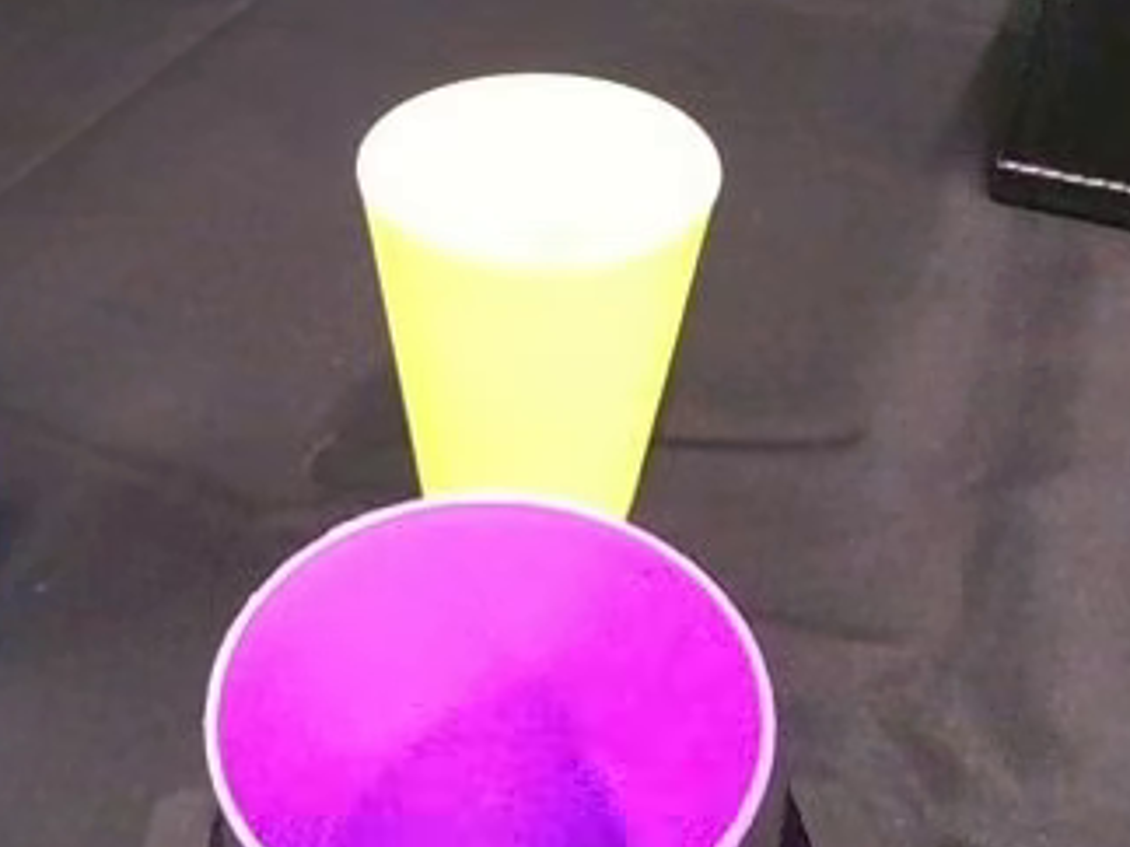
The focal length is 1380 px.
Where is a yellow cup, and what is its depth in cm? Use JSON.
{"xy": [537, 208], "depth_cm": 27.8}
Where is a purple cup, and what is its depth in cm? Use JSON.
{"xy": [491, 715], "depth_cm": 19.9}
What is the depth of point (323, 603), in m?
0.18
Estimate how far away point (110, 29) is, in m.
0.48
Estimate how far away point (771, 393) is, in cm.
32.0
